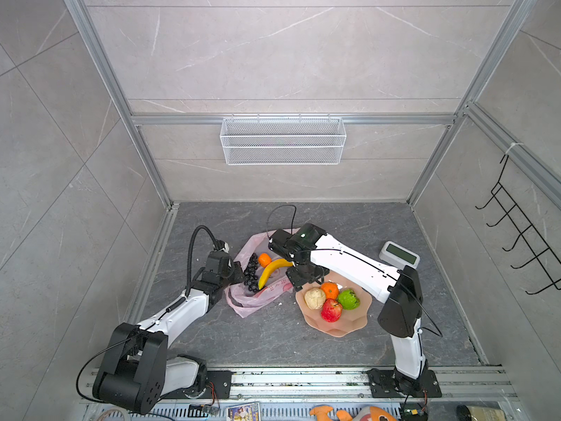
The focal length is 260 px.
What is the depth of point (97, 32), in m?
0.75
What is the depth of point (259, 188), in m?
1.22
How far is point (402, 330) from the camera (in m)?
0.51
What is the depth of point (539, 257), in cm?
65.0
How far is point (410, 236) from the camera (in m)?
1.11
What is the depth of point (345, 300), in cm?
84.5
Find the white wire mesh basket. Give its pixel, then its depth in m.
(243, 143), 0.901 m
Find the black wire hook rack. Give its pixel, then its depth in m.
(542, 251), 0.636 m
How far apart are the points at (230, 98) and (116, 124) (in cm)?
40.5
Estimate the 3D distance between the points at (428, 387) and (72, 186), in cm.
115.4
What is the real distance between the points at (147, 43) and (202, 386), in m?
1.00
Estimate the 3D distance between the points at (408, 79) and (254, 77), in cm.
51.0
